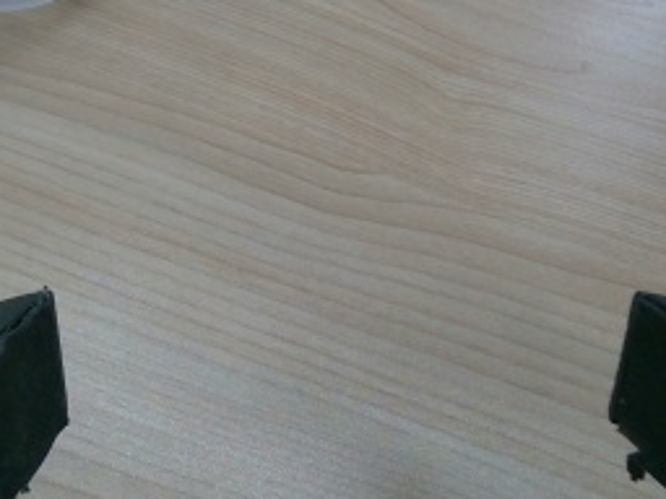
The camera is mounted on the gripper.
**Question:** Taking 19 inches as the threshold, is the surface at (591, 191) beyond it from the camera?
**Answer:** no

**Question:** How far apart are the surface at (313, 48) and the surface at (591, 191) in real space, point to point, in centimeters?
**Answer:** 11.2 centimeters

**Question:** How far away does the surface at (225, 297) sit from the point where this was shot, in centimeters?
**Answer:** 15.3 centimeters

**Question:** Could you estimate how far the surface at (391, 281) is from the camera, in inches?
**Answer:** 6.5 inches

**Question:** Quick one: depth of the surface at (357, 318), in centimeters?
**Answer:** 15.6 centimeters

